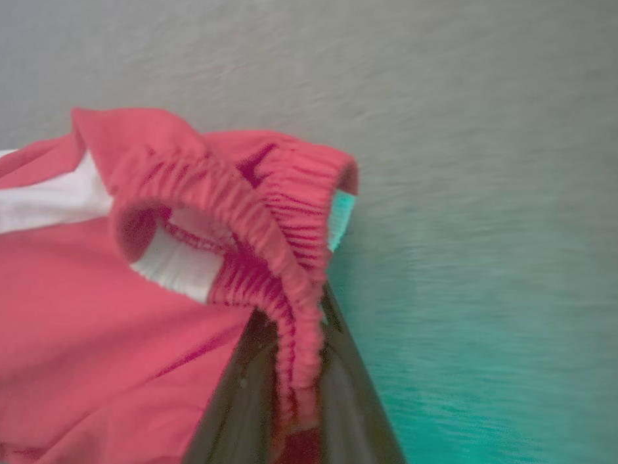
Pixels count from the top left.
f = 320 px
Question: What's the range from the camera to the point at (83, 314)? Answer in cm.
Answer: 11.9 cm

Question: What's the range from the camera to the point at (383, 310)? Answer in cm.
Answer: 10.0 cm

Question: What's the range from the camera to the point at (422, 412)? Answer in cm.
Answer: 9.0 cm

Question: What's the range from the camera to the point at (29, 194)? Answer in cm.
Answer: 13.4 cm

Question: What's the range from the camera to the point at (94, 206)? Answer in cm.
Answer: 12.4 cm

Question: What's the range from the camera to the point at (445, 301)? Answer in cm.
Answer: 9.5 cm

